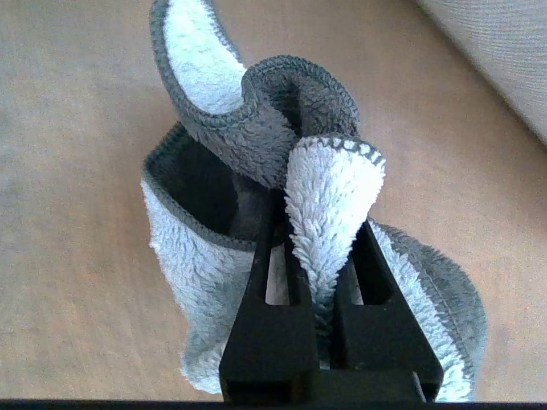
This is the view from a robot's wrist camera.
Compare the depth of the spot at (522, 120) and the spot at (147, 87). Which is farther? Answer in a sentence.
Between the spot at (522, 120) and the spot at (147, 87), the object deeper in the scene is the spot at (522, 120).

Please report the distance between the lens and the spot at (394, 53). (Unit: cm) Round it. Answer in a sentence.
The scene depth at the spot at (394, 53) is 28 cm.

How much extra depth does the spot at (323, 28) have over the spot at (4, 314), in cm? Round it. Answer in a sentence.
Compared with the spot at (4, 314), the spot at (323, 28) is farther from the lens by 6 cm.

What is the distance between the camera and the spot at (499, 162), in cm? Round it. Answer in a sentence.
By my estimate, the spot at (499, 162) is 33 cm from the camera.

Could you estimate how far the spot at (422, 45) is from the camera, in cm? Round it. Answer in a sentence.
Looking through the camera, the spot at (422, 45) is about 29 cm away.

Compute the norm of the vector from the spot at (147, 87) to the spot at (422, 45). (Unit: cm) Round it. Answer in a sentence.
Between the spot at (147, 87) and the spot at (422, 45), the distance is 21 cm.

